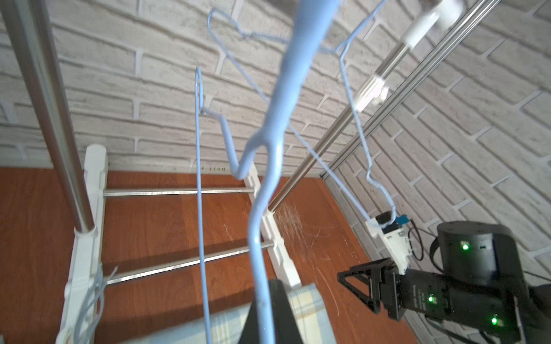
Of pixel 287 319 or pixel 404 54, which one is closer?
pixel 287 319

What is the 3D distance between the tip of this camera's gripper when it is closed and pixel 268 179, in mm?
52

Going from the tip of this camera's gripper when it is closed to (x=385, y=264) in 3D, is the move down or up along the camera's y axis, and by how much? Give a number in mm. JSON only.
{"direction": "down", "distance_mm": 85}

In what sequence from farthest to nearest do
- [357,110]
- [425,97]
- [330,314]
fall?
[425,97] > [330,314] > [357,110]

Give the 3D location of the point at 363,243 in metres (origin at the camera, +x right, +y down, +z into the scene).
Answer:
(0.357, 0.240, 0.750)

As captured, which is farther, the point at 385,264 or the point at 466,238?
the point at 385,264

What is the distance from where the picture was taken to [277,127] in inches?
2.82

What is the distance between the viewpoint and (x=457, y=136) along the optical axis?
21.46 inches

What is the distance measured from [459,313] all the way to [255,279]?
12.90 inches

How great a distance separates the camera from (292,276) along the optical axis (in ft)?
1.474

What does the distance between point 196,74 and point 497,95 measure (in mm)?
724

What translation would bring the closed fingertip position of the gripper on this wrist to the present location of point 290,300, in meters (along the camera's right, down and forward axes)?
(0.041, 0.188, 0.305)

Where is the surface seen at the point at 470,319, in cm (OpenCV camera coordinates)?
(25.0, 16.7, 24.1)

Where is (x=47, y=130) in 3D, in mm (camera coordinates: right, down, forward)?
(-206, -41, 177)

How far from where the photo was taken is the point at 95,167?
0.386 metres

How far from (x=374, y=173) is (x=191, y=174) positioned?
64.1 centimetres

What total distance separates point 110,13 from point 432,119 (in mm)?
795

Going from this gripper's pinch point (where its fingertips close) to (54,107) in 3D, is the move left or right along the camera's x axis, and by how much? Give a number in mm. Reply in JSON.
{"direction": "left", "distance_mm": 188}

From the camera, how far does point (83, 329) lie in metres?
0.256

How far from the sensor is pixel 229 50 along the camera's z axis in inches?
14.83

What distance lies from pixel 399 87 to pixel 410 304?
0.615 meters

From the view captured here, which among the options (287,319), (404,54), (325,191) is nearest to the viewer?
(287,319)

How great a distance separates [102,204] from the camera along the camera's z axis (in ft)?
1.193

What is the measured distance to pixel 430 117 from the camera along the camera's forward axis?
0.596 metres

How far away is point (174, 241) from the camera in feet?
1.350

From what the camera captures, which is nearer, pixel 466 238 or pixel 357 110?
pixel 466 238

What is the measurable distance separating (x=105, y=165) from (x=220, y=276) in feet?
1.076
